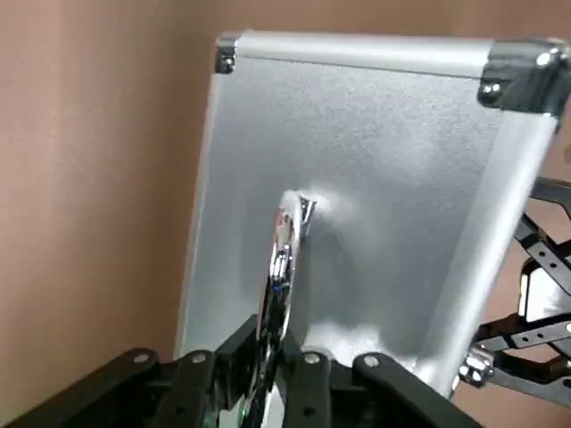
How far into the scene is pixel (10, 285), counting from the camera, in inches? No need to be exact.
14 inches
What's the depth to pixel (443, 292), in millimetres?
125 millimetres
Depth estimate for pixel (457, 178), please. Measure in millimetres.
118 millimetres
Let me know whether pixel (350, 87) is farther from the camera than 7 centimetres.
yes
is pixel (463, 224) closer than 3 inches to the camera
no
